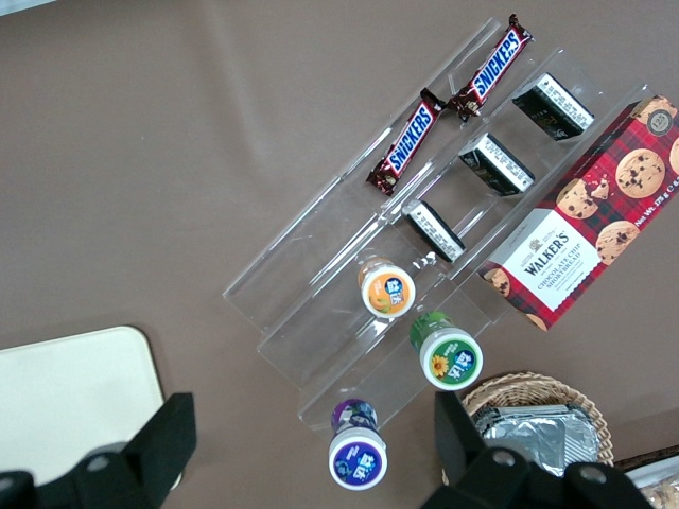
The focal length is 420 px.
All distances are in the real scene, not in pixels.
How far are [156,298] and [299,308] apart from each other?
193 mm

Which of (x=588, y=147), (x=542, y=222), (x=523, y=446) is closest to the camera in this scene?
(x=542, y=222)

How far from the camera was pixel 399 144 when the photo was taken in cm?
50.3

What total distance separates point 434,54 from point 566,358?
0.457 meters

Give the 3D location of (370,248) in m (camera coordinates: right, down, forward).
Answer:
(0.033, -0.004, 0.567)

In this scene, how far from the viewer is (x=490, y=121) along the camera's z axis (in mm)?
545

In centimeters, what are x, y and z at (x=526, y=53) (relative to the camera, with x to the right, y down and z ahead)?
(23.0, -25.2, 53.9)

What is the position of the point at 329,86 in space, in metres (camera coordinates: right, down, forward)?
(-0.022, -0.216, 0.551)

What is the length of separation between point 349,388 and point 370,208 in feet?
0.814

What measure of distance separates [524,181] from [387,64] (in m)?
0.255

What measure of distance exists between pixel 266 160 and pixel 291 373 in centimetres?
29.5

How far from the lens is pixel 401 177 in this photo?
0.558 m

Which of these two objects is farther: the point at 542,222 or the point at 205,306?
the point at 205,306

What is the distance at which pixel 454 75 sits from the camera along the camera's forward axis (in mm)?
553

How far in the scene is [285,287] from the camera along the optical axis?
576 millimetres

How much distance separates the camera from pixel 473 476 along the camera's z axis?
0.311 ft

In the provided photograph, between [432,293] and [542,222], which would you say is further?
[432,293]

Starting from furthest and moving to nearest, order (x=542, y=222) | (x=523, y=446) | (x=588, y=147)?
(x=523, y=446)
(x=588, y=147)
(x=542, y=222)

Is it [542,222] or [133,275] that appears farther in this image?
[133,275]

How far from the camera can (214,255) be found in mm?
567

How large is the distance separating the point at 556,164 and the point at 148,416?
0.665m

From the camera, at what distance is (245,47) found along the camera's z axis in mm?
542

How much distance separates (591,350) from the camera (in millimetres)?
600
